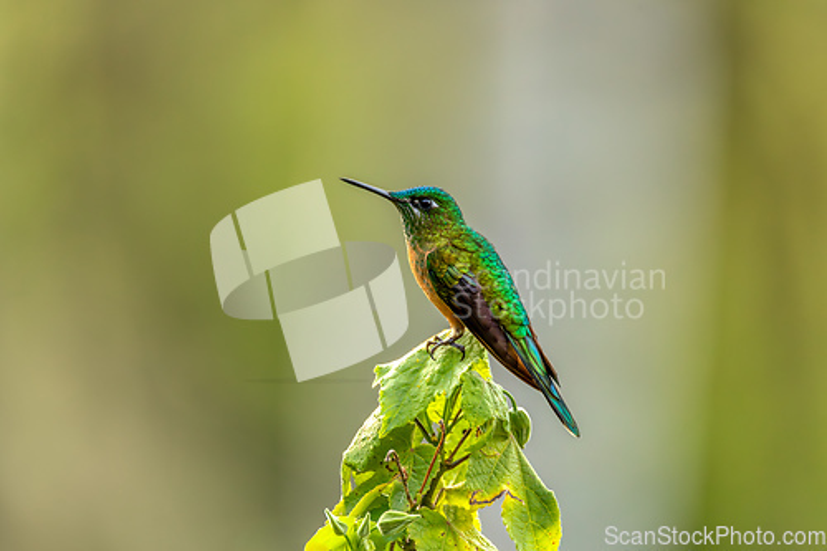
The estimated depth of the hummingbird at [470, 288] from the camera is 0.32 metres.
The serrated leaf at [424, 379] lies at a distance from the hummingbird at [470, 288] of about 0.06 metres.
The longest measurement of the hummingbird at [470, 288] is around 0.11 metres.
